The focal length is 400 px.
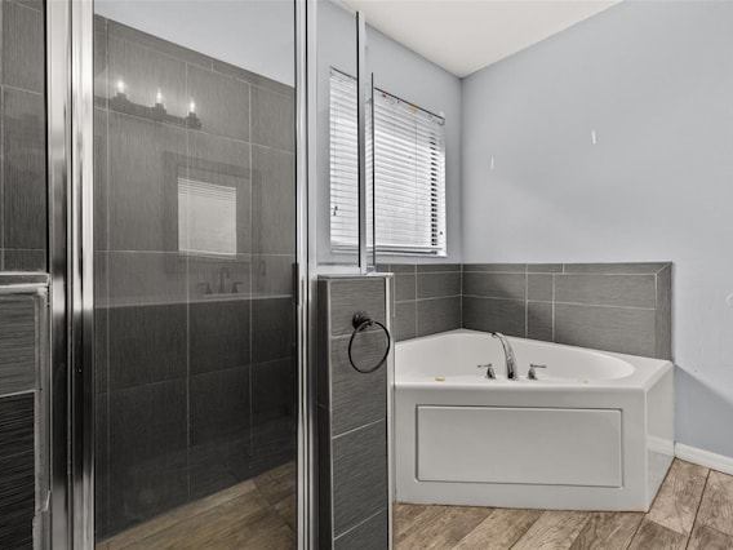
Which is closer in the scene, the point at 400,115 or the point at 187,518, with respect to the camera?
the point at 187,518

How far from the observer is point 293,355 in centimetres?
122

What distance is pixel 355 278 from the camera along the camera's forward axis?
4.28ft

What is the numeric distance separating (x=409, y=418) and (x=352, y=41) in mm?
1546

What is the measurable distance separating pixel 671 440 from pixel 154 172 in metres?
2.72

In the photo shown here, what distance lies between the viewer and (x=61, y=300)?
0.85m

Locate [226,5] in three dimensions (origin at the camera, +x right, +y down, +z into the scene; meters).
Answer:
(-0.36, -0.69, 1.05)

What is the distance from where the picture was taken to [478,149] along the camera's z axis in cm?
310

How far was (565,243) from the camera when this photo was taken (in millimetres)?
2636

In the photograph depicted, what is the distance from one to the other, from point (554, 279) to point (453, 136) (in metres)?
1.36

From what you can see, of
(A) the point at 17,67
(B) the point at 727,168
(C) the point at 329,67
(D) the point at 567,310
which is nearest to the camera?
(A) the point at 17,67

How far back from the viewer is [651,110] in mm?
2253

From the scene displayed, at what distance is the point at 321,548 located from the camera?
4.17 feet

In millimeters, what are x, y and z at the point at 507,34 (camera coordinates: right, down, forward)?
(949, -1609, 2655)

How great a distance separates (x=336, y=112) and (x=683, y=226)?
6.71ft

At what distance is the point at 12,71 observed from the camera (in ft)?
2.56

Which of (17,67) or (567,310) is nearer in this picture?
(17,67)

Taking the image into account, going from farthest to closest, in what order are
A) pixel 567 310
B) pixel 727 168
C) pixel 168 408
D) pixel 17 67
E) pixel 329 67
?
pixel 567 310, pixel 727 168, pixel 329 67, pixel 168 408, pixel 17 67

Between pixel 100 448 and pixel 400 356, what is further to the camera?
pixel 400 356

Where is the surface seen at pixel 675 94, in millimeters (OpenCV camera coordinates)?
(1716, -998, 2162)

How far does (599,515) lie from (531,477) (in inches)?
12.3

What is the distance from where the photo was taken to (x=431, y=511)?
69.3 inches

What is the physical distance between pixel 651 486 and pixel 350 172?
6.32ft
